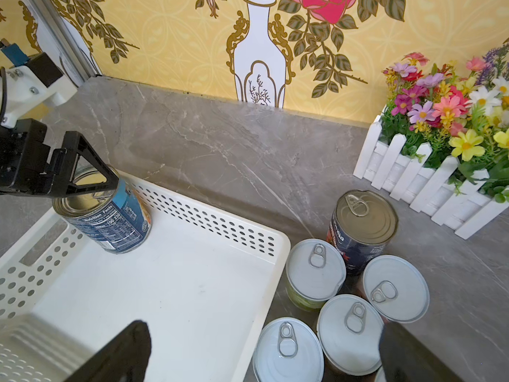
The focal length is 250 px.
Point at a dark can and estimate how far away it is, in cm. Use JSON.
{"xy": [365, 219], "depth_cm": 29.5}
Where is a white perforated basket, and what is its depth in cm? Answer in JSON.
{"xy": [205, 215], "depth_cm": 36.0}
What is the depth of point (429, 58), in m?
0.445
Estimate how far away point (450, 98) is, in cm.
29.5
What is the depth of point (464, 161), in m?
0.305
